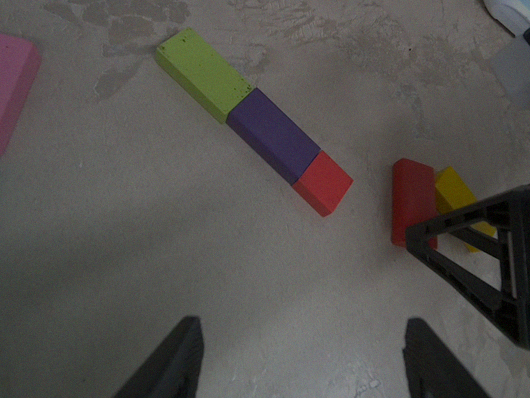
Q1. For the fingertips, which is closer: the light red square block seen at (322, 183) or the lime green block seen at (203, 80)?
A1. the light red square block

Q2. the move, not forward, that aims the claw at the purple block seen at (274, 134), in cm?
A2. left by 2.4 centimeters / up by 0.1 centimeters

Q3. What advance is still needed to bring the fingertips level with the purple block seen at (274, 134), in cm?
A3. 13.7 centimeters

